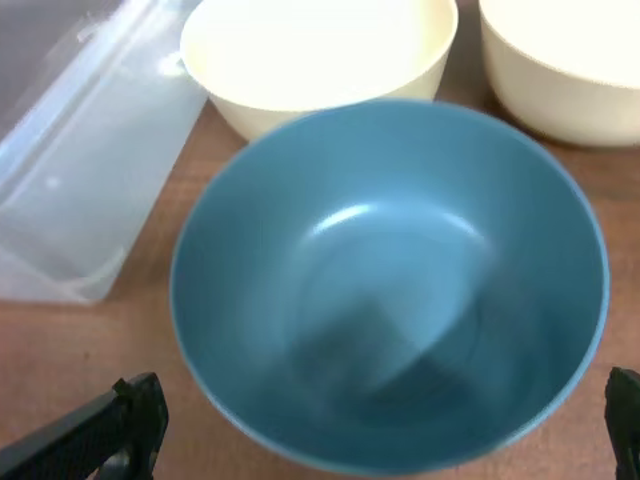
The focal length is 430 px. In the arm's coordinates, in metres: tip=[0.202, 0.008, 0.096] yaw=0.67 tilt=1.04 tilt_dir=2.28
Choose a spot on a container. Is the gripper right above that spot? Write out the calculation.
Container: at (76, 98)
Where the gripper would land: (385, 460)
Offset right in the image ~ -0.155 m
Offset up in the image ~ 0.156 m
Image right, in the arm's axes = (cos(yaw), sin(yaw)) = (cos(0.67), sin(0.67)) = (0.784, 0.621)
Image up, in the arm's axes = (-sin(yaw), cos(yaw)) = (-0.621, 0.784)
Move = offset right * image right + offset up * image up = -0.155 * (0.784, 0.621) + 0.156 * (-0.621, 0.784) = (-0.218, 0.026) m
New position = tip + move = (0.202, 0.008) + (-0.218, 0.026) = (-0.016, 0.034) m
Distance to move = sqrt((-0.218)**2 + 0.026**2) = 0.220 m
Lined up (within 0.02 m)? 0.220 >= 0.02, so no
